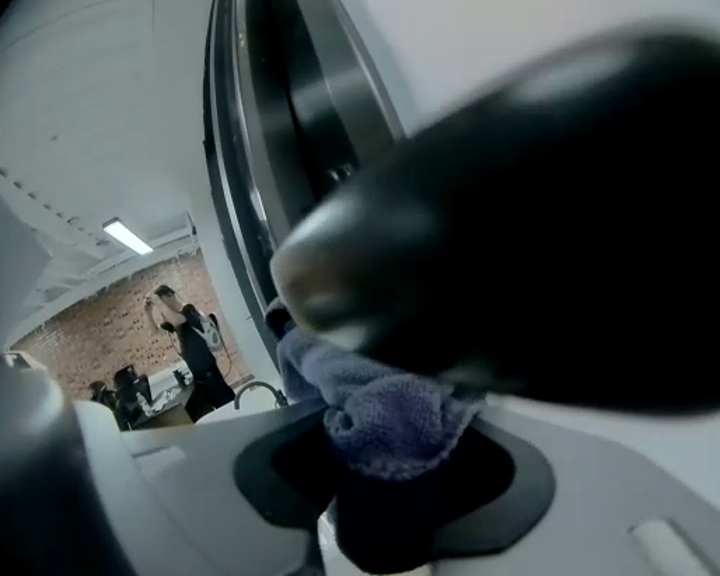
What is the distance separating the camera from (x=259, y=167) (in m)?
0.128

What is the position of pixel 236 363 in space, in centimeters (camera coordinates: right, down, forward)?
(-169.2, 99.1, 262.1)

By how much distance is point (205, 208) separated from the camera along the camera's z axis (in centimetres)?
229.6

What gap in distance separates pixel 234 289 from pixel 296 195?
8.781 ft

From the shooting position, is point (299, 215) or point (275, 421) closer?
point (275, 421)

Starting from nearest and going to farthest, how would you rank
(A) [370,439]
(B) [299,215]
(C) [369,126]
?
1. (A) [370,439]
2. (C) [369,126]
3. (B) [299,215]

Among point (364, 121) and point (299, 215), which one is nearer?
point (364, 121)

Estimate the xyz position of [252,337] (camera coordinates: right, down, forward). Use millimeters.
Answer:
(-1275, 564, 2388)

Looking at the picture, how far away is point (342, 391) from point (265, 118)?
17.8cm

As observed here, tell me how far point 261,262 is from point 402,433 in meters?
0.155

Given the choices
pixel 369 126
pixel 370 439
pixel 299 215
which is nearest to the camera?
pixel 370 439

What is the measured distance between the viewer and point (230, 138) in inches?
6.13

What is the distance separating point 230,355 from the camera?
261.0 centimetres

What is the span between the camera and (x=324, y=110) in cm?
10.5

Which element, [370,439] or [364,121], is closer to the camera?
[370,439]

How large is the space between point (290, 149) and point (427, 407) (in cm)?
16.7

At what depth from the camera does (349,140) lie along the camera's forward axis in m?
0.099

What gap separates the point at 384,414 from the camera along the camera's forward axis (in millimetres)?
70

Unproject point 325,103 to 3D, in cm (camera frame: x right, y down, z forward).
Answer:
(-2.4, -10.8, 10.3)

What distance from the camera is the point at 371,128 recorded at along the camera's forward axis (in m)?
0.088

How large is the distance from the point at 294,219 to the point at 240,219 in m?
0.066

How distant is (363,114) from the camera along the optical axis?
0.289 feet

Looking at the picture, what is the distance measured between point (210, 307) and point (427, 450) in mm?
3887
